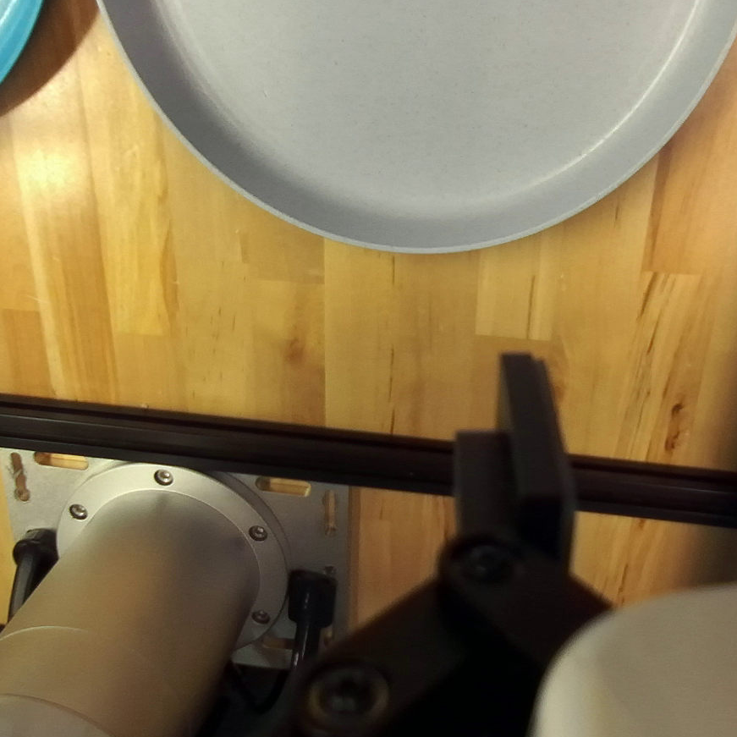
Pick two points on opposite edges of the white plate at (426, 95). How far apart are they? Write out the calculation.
Actual size ≈ 21.3 cm
Edges: (155, 101), (696, 101)
Size in the image = 696 - 155 = 541 px
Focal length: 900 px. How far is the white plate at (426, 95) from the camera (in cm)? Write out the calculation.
Depth = focal length × actual size / size in the image = 900 × 21.3 / 541 = 35.4 cm
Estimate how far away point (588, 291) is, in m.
0.401
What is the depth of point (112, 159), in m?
0.398
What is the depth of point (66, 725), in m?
0.325
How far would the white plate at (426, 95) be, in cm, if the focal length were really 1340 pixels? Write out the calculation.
Depth = focal length × actual size / size in the image = 1340 × 21.3 / 541 = 52.8 cm
